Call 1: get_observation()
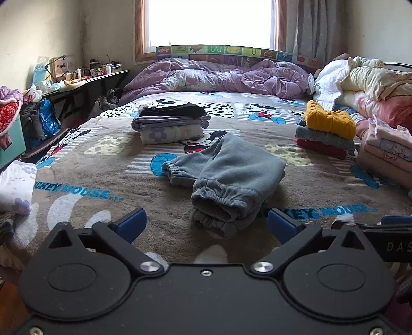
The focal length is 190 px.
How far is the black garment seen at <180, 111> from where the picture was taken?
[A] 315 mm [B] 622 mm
[B]
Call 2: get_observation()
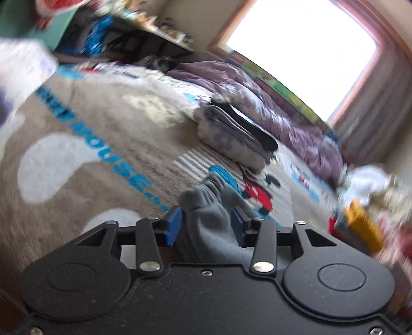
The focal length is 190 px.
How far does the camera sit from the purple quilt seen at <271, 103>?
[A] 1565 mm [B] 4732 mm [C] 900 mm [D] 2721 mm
[A]
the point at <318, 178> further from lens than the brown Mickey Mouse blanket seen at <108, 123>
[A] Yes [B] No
[A]
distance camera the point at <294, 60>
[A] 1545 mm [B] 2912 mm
[A]
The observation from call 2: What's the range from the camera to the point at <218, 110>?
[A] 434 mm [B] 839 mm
[A]
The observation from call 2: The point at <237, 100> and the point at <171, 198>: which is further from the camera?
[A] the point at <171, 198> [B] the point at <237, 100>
[B]
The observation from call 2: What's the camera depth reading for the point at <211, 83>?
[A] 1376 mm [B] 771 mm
[A]
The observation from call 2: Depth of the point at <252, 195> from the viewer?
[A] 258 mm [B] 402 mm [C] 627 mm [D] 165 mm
[B]
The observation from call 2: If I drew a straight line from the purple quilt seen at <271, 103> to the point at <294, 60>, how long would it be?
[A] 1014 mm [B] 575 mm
[B]
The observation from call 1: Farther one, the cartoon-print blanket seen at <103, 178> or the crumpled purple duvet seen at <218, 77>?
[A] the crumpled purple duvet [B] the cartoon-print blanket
[A]
